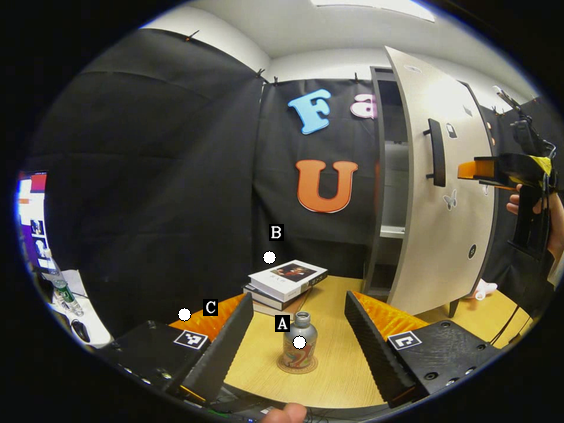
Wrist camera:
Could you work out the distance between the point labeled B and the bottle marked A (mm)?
735 mm
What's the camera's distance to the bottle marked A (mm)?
244 mm
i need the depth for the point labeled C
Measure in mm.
717 mm
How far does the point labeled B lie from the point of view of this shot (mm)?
973 mm
